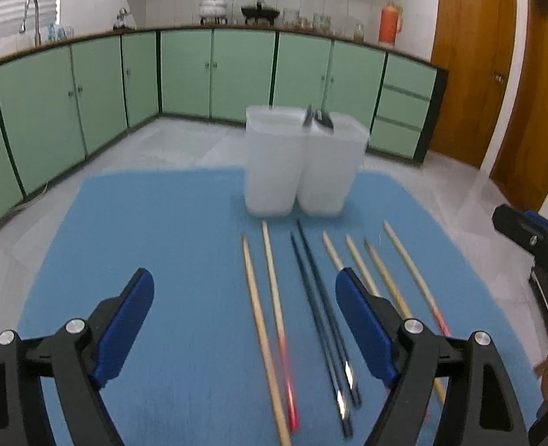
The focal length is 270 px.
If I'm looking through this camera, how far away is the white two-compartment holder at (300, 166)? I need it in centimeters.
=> Approx. 31.7cm
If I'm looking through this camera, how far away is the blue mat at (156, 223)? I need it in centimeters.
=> Approx. 32.0cm
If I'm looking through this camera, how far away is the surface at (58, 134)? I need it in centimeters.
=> Approx. 102.7cm
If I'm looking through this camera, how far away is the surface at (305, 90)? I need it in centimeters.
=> Approx. 167.4cm
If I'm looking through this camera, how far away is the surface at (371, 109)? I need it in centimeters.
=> Approx. 164.7cm
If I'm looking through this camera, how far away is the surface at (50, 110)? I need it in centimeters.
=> Approx. 92.3cm
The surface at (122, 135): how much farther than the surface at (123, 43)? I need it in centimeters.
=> Approx. 36.9cm
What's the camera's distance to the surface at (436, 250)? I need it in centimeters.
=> Approx. 34.9cm
